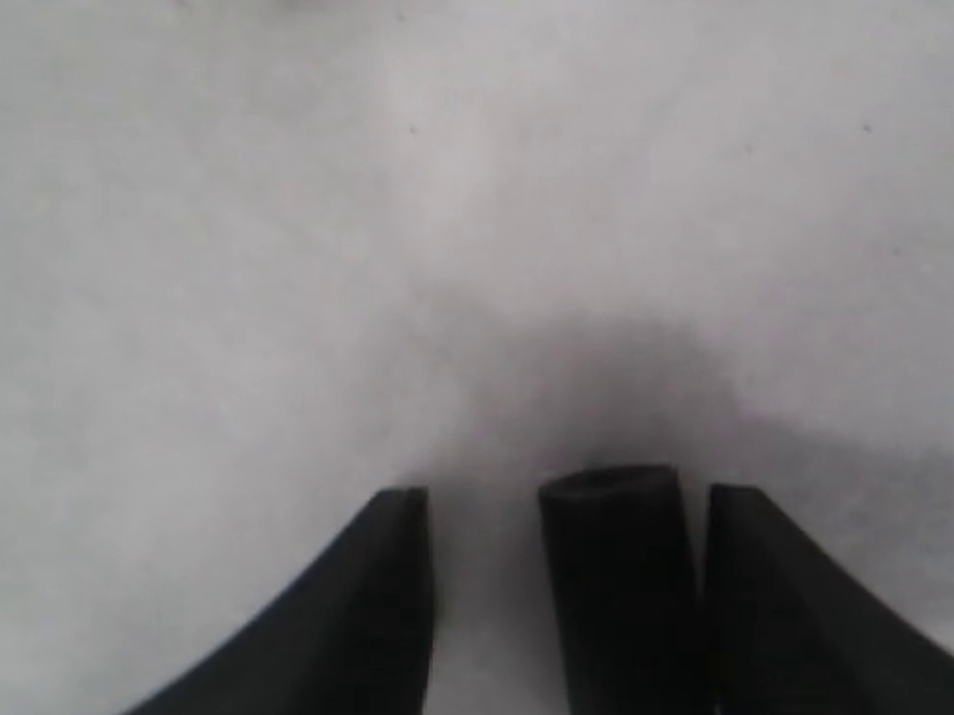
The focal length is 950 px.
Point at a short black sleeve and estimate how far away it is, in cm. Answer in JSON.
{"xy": [627, 644], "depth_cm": 10.3}
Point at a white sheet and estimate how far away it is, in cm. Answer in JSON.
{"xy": [804, 175], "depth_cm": 12.3}
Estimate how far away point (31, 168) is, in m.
0.116
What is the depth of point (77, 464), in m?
0.116
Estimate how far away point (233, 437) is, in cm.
11.7
